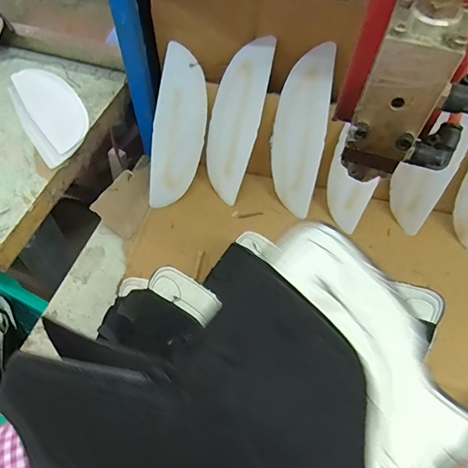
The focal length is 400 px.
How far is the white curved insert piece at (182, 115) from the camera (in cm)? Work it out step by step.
Endpoints: (180, 43), (159, 208)
Real span ≈ 24.1 cm
Apparent span = √((180 - 159)² + (208 - 43)²) = 166 px
Distance = focal length × real span / apparent span = 400 × 24.1 / 166 = 58.1 cm
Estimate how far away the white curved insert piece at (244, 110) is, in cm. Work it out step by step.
Endpoints: (266, 36), (229, 206)
Real span ≈ 24.6 cm
Apparent span = √((266 - 229)² + (206 - 36)²) = 174 px
Distance = focal length × real span / apparent span = 400 × 24.6 / 174 = 56.6 cm
